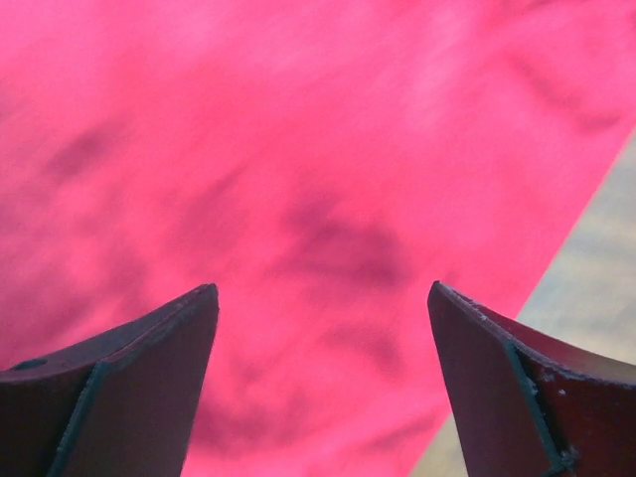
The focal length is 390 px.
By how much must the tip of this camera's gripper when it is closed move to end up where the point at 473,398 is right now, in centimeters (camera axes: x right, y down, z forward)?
(4.2, 2.4, -4.4)

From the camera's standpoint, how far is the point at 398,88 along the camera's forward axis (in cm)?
19.4

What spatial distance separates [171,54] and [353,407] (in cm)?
22.7

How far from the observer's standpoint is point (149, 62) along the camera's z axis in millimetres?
192

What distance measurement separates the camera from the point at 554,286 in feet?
0.731

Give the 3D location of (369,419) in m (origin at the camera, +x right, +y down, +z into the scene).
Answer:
(0.028, 0.113, 0.251)

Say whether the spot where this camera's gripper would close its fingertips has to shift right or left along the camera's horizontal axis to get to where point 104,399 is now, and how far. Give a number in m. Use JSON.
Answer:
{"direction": "left", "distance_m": 0.041}

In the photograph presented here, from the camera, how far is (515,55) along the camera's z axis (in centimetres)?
18.9

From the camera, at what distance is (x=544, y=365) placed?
7.3 centimetres

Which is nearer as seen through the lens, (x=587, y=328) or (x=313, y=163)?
(x=313, y=163)

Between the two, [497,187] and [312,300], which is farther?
[312,300]

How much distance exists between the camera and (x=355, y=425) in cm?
25.3

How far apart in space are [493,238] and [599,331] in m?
0.091

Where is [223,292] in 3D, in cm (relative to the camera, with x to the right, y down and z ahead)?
(-6.0, 2.8, 22.7)

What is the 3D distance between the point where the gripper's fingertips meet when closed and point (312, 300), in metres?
0.080

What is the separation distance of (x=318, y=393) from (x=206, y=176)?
0.486ft

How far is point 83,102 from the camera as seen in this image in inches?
7.80

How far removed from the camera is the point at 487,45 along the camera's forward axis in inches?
7.39

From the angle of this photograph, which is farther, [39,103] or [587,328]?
[587,328]

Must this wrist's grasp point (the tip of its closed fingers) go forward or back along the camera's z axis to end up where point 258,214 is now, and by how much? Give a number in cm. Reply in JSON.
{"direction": "forward", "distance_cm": 6.4}

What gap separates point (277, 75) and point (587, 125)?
16.0 centimetres

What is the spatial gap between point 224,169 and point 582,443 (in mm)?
187

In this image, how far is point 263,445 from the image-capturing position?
25.8 cm

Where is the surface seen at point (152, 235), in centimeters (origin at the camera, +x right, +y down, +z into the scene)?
(-9.7, -0.5, 21.8)

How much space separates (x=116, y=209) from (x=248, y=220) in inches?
2.89
